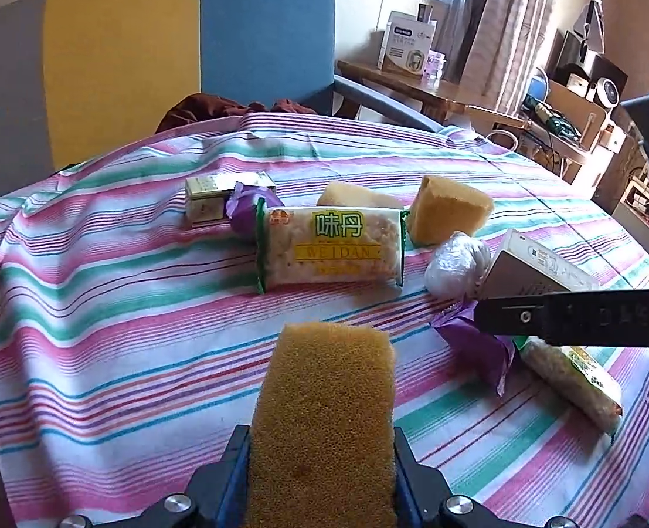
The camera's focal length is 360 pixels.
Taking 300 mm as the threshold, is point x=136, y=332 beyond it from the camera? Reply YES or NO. NO
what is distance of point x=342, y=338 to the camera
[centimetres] Close to 11.7 cm.
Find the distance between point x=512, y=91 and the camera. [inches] Depth: 53.6 in.
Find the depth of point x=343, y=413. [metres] Roughly 0.099 m from the viewpoint.
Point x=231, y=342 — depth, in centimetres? It's roughly 19.4 cm from the lens.
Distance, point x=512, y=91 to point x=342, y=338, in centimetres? Around 172.7 cm, point to point.
